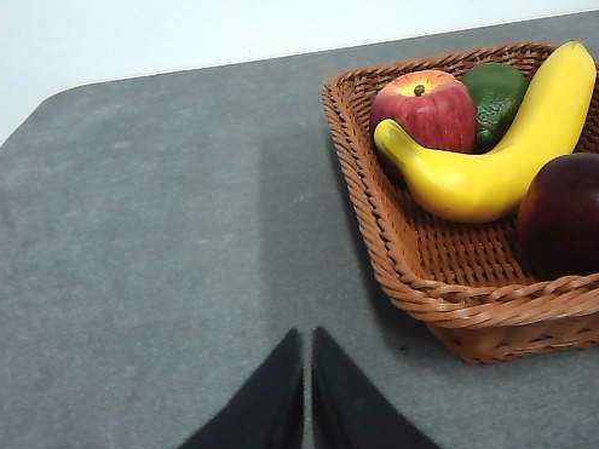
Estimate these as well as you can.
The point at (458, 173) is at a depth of 0.299 m.
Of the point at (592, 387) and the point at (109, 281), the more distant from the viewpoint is the point at (109, 281).
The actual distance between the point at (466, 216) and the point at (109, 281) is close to 0.220 m.
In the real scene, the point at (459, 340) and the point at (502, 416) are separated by 0.035 m, point to point.
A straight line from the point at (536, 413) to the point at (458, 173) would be 0.127 m long.
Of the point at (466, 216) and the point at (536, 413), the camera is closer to the point at (536, 413).
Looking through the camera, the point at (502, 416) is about 0.233 m away.
